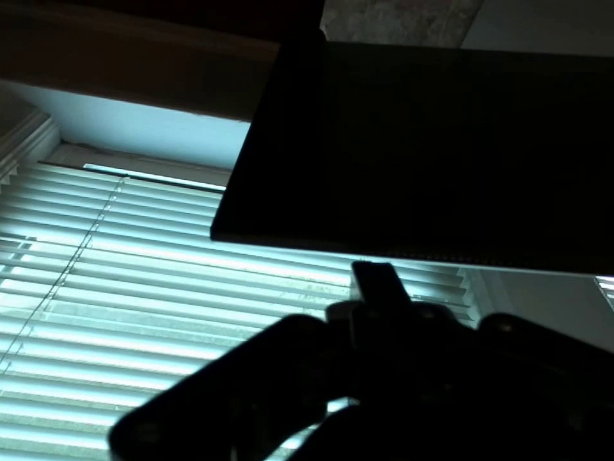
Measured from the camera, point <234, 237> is 17.6 cm away.
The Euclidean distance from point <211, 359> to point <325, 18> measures 40.2 cm.
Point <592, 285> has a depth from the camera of 57.9 cm.
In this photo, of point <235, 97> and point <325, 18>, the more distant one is point <235, 97>.
